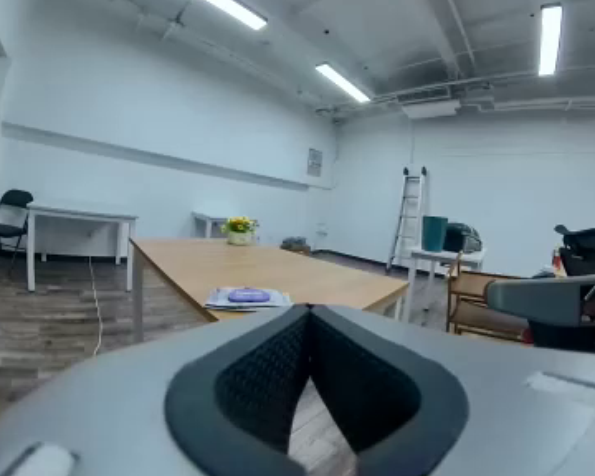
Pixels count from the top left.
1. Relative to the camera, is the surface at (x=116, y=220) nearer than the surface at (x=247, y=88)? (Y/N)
Y
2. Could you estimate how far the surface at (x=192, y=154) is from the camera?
I'd say 3.16 meters.
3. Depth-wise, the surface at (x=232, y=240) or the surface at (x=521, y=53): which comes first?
Closer: the surface at (x=232, y=240)
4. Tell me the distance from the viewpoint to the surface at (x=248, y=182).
Looks like 4.01 meters.
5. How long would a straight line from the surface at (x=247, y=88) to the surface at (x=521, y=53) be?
It's about 4.36 meters.
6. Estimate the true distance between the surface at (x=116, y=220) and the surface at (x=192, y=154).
Around 1.58 meters, point to point.
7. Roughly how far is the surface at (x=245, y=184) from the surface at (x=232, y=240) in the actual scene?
Best guess: 2.64 meters.
